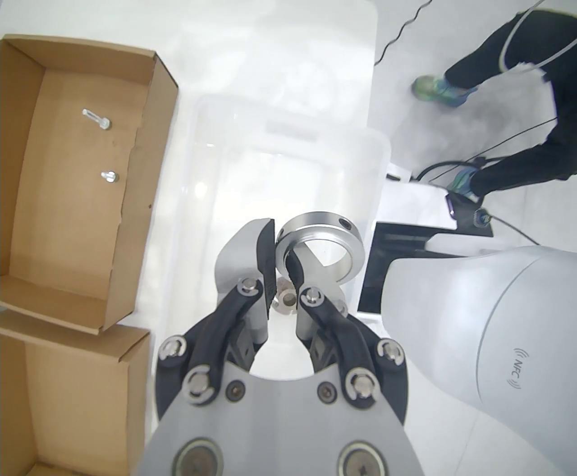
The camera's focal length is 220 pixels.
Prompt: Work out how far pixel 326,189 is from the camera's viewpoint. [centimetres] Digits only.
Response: 31

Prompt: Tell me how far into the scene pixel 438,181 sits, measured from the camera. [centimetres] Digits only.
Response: 106

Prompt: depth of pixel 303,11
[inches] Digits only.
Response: 11

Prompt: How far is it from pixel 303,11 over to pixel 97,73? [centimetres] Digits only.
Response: 30

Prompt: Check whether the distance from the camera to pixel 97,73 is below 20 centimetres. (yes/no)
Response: no

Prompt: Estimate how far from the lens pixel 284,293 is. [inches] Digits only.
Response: 11

